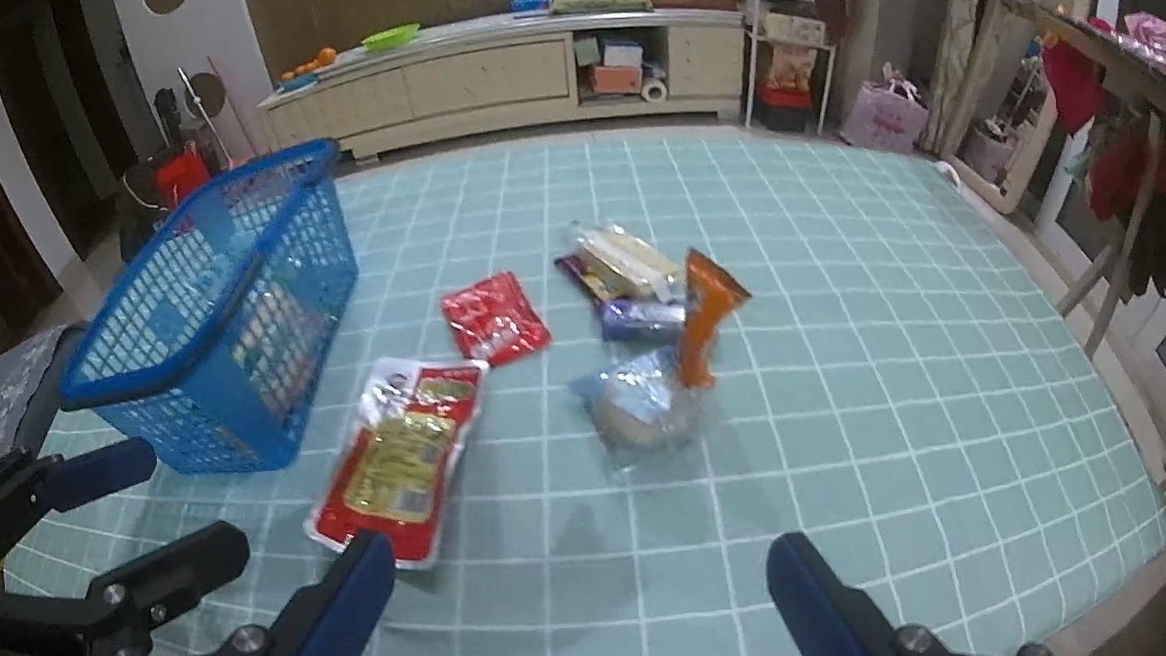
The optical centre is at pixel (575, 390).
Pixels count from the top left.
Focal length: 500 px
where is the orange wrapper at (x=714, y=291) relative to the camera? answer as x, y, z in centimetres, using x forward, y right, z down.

(22.3, 6.2, -4.9)

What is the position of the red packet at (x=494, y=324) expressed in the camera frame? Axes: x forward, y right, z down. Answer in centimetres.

(31.8, -5.7, -4.6)

